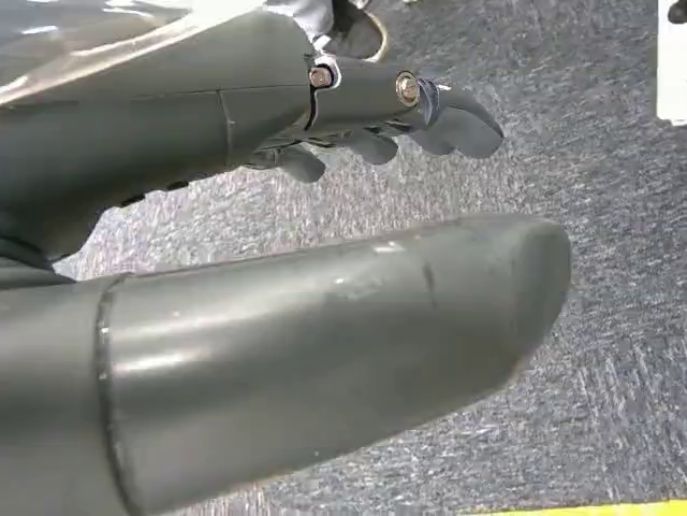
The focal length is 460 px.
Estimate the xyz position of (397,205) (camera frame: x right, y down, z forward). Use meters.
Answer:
(0.095, -0.090, 0.795)

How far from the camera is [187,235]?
3.404ft

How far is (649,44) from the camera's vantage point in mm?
672

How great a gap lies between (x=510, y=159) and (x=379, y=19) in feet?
1.513

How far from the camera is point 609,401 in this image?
52.6 cm

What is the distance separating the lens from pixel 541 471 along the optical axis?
53.3cm

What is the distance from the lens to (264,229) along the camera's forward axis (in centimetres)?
93.5

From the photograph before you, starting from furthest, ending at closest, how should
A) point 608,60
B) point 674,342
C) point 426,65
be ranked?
point 426,65, point 608,60, point 674,342

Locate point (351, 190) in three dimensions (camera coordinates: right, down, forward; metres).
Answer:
(0.016, -0.124, 0.858)

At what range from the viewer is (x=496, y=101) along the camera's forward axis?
0.773 metres

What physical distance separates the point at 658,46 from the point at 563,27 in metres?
0.158

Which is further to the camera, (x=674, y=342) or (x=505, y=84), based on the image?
(x=505, y=84)

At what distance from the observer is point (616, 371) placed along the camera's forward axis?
53.4 cm

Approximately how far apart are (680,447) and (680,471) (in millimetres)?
24

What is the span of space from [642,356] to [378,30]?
2.400 feet

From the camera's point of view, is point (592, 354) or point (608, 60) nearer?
point (592, 354)

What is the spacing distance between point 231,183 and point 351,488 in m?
0.675

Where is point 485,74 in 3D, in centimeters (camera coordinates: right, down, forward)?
(25.4, -32.6, 80.5)

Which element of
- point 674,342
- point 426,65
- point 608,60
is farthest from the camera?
point 426,65

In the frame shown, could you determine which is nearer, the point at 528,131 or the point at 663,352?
the point at 663,352

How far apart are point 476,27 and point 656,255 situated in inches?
21.33

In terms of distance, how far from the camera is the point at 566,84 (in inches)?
28.32

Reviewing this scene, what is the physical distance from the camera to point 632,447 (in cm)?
49.7
